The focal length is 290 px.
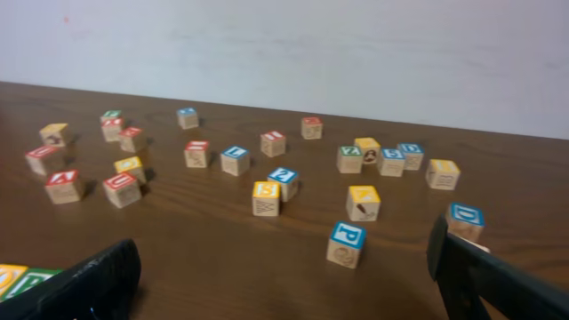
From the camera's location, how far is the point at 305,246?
1.014ft

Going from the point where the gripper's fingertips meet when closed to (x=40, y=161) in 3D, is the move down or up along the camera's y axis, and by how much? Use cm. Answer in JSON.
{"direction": "up", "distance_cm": 3.1}

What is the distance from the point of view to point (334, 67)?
554 millimetres

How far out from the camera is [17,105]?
2.093 feet

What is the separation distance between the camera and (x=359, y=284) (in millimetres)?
271

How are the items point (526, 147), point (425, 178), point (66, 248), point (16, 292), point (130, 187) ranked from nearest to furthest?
point (16, 292), point (66, 248), point (130, 187), point (425, 178), point (526, 147)

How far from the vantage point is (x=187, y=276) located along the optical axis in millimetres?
277

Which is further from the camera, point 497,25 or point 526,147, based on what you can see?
point 526,147

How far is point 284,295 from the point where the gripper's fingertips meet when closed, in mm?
189

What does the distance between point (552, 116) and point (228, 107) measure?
24.39 inches

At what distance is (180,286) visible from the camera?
266mm

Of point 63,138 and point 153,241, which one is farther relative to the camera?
point 63,138

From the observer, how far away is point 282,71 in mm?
583

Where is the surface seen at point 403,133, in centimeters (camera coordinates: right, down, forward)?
(22.8, -4.7, 54.2)

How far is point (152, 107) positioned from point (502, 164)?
67.7 centimetres

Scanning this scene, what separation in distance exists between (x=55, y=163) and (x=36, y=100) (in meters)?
0.375

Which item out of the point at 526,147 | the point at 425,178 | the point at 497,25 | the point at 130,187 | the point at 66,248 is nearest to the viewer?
the point at 66,248

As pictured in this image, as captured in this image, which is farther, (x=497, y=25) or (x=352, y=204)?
(x=497, y=25)

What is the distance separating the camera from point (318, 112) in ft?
2.000

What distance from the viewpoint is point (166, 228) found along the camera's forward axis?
1.078 feet

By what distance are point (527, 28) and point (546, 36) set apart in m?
0.033

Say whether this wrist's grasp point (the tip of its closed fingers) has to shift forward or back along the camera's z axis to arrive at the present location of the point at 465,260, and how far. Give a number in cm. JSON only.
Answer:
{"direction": "back", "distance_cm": 2.0}

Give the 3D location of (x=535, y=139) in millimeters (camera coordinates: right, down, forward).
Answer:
(474, -37, 533)

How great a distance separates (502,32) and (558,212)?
0.965ft

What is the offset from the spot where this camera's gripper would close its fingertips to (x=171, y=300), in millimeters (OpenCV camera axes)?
(-98, 91, 160)

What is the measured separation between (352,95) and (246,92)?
22.3cm

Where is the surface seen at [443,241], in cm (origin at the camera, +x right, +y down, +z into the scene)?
(4.8, 2.5, 8.6)
